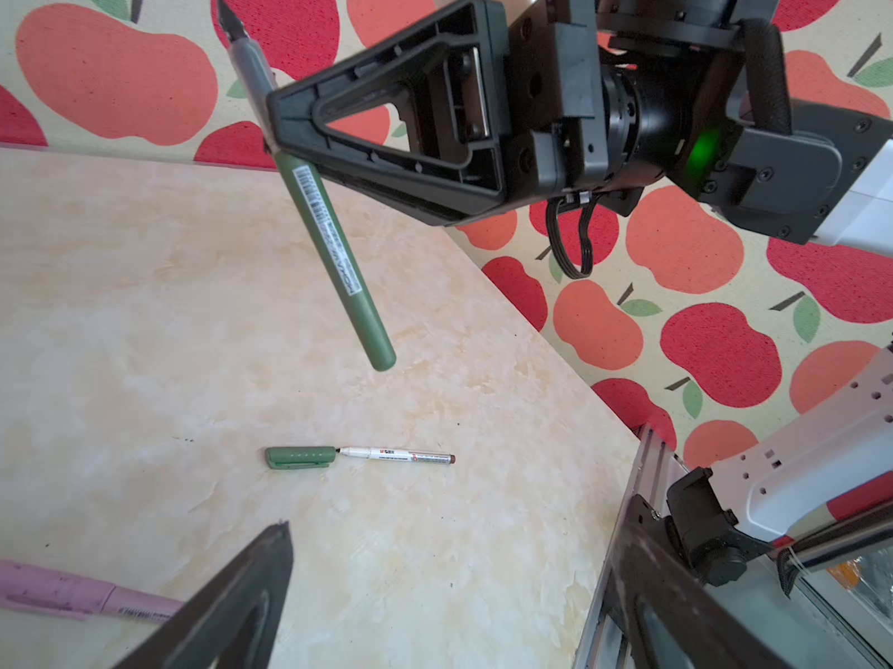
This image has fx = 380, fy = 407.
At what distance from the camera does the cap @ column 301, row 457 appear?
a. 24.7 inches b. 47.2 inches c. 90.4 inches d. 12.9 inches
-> d.
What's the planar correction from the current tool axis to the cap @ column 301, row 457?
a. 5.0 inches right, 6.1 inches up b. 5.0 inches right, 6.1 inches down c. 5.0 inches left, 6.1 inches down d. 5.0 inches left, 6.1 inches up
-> c.
